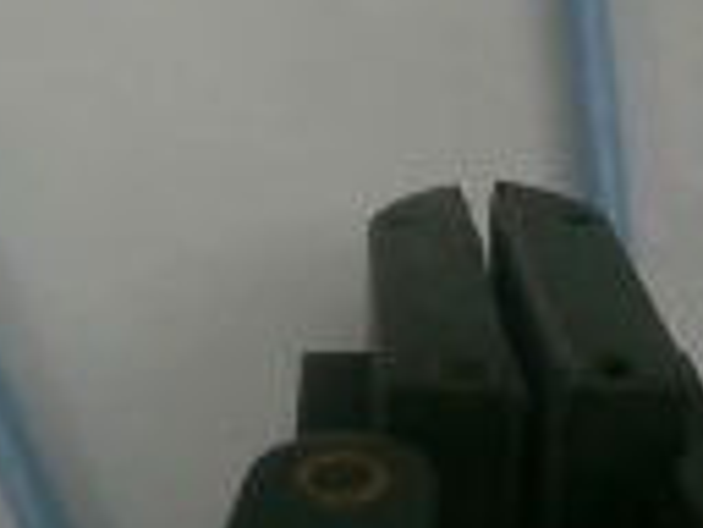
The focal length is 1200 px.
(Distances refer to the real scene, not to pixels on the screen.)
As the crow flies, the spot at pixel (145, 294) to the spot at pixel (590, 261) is 0.061 m.
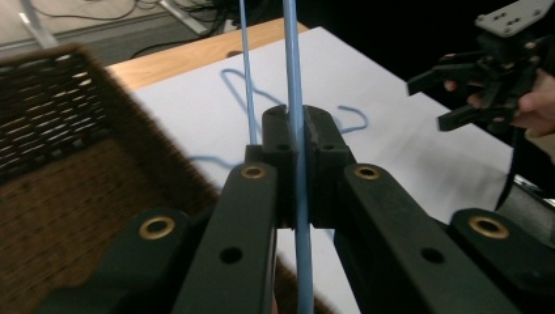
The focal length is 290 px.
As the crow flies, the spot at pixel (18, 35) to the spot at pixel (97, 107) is 1.572 m.
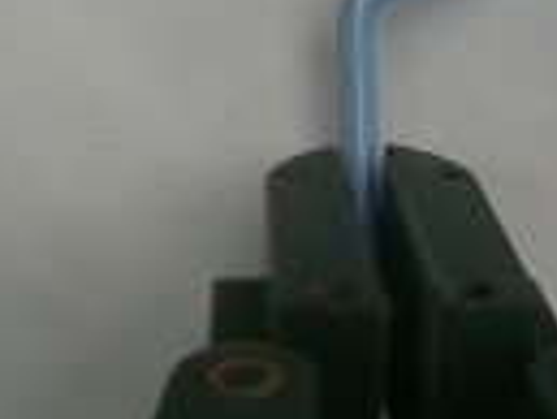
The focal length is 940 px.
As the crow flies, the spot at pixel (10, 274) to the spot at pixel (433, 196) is 0.053 m.
